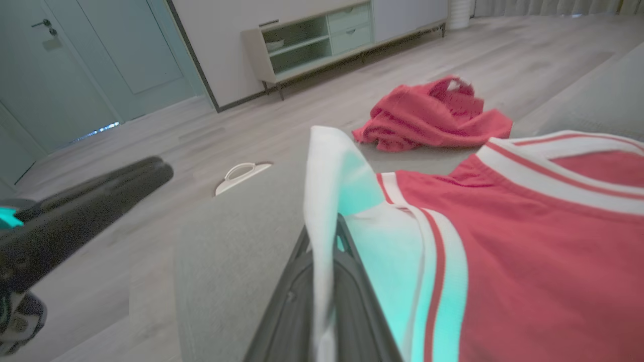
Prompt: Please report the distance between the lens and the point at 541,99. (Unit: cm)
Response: The depth is 113.2 cm.

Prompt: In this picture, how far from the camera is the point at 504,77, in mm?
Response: About 1419 mm.

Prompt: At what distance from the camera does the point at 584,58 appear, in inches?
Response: About 56.0 in.

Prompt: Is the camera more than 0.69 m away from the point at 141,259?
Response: Yes.

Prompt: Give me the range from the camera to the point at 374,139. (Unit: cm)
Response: About 35.2 cm.

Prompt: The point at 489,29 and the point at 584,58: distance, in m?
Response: Just about 1.332 m.

